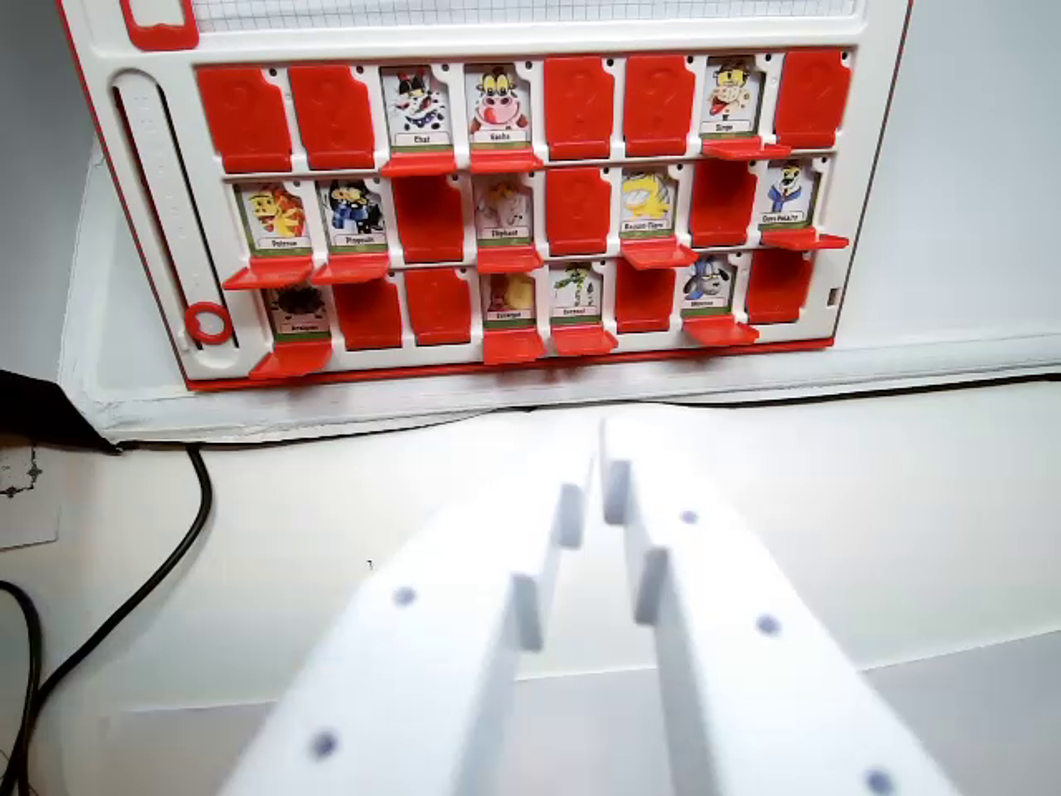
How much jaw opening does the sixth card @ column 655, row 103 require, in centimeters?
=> 2.7 centimeters.
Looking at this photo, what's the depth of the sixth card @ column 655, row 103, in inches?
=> 9.0 inches.
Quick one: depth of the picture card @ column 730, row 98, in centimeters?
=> 23.8 centimeters.
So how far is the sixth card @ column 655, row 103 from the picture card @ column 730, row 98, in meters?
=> 0.034 meters.
